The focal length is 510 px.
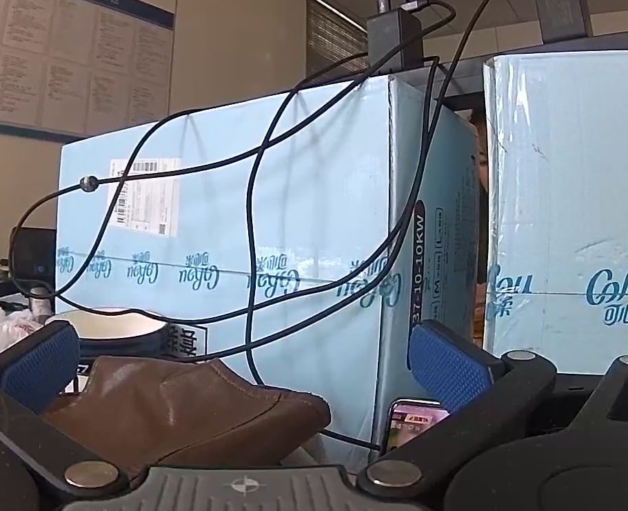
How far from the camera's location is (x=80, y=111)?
194.5 centimetres

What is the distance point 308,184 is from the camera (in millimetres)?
359

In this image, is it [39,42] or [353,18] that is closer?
[39,42]

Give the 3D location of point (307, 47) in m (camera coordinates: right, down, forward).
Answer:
(-0.023, -1.388, 3.272)

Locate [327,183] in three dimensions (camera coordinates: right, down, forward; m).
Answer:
(0.010, -0.049, 0.349)

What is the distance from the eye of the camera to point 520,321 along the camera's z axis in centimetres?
27.2

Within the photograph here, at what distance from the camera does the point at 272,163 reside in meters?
0.379

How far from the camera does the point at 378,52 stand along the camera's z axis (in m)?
0.424

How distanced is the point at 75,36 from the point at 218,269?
1962mm

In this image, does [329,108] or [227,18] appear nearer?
[329,108]

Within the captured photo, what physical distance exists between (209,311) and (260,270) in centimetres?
6.9

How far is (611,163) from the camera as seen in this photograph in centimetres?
24.8

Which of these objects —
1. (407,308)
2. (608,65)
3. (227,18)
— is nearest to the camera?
(608,65)

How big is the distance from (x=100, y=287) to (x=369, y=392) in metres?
0.341

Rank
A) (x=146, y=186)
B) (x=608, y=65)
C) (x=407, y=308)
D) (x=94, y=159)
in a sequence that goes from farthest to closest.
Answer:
(x=94, y=159)
(x=146, y=186)
(x=407, y=308)
(x=608, y=65)

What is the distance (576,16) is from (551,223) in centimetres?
16.7

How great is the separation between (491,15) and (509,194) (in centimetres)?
387.2

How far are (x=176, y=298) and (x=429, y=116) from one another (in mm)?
267

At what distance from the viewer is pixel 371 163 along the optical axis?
0.328m

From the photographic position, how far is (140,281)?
48.6cm

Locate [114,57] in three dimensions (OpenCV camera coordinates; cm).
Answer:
(-88.2, -87.9, 205.2)

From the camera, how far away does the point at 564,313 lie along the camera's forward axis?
26.0cm

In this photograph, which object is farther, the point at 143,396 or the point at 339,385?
the point at 339,385
